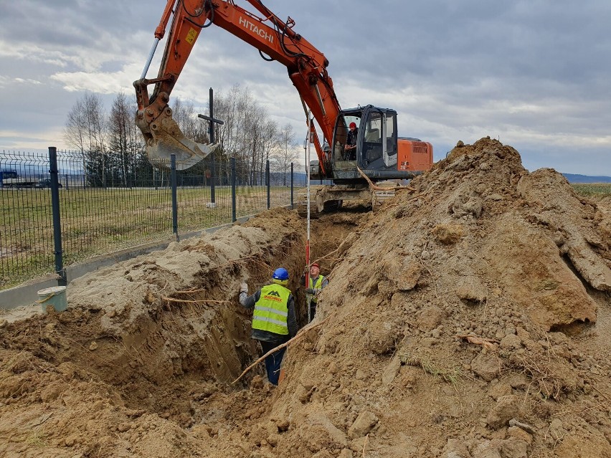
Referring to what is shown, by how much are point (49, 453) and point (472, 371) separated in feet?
10.0

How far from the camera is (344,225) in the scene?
11.2 metres

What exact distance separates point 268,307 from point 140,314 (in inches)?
70.0

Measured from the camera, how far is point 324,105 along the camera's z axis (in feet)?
35.4

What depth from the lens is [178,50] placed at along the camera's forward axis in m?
7.65

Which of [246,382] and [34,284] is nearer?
[34,284]

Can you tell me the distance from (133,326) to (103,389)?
3.47 ft

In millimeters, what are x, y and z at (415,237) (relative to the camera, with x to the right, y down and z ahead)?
(1225, 96, 4344)

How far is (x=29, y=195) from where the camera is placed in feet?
19.5

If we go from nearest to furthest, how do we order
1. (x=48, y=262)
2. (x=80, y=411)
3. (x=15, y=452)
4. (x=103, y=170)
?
(x=15, y=452)
(x=80, y=411)
(x=48, y=262)
(x=103, y=170)

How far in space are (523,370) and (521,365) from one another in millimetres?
29

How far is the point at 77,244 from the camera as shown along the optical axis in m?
7.25

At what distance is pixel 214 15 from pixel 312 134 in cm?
414

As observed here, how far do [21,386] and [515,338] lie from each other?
417 centimetres

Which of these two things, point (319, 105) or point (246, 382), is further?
point (319, 105)

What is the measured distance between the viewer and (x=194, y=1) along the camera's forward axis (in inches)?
301

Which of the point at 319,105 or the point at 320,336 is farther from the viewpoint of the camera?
the point at 319,105

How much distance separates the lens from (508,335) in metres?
2.97

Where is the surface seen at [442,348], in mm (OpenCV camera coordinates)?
(1067, 930, 3031)

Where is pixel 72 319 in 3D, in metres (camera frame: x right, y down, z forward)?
(-2.79, 1.08, 4.68)

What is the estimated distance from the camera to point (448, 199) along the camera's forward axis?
15.5 feet

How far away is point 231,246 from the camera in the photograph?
7816mm

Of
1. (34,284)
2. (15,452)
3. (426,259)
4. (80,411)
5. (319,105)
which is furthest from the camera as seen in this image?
(319,105)
